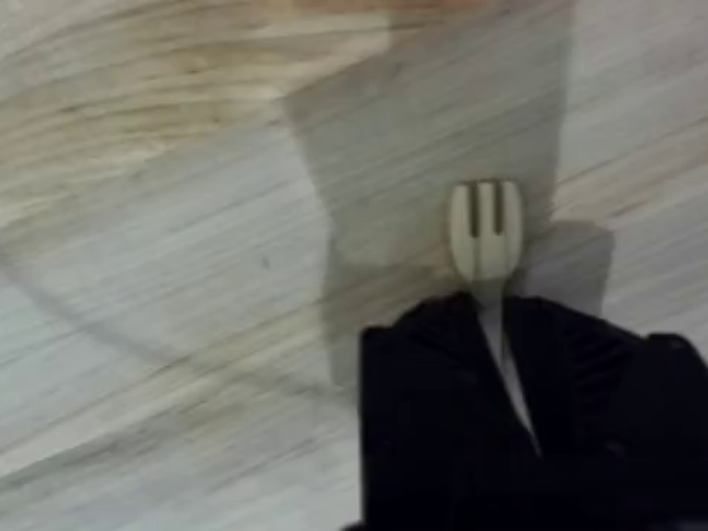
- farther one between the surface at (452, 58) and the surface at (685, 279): the surface at (685, 279)
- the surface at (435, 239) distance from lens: 19.8 cm
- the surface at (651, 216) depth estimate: 19.6 cm
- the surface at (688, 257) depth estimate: 20.2 cm
